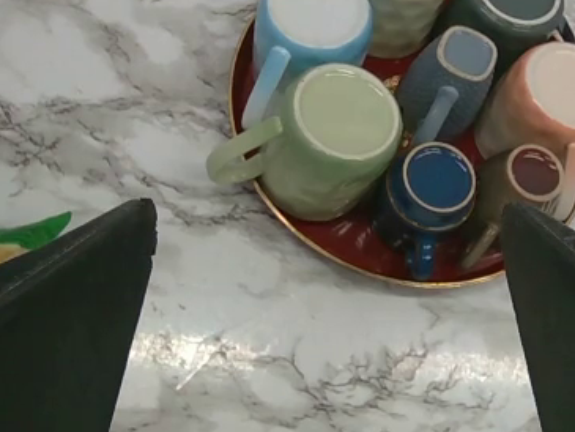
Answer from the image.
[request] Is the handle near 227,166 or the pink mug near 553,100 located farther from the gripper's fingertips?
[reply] the pink mug
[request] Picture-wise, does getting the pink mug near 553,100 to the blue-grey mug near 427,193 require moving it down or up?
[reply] down
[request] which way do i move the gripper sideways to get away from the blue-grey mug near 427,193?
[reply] left
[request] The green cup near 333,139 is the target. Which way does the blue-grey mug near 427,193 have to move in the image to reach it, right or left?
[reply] left
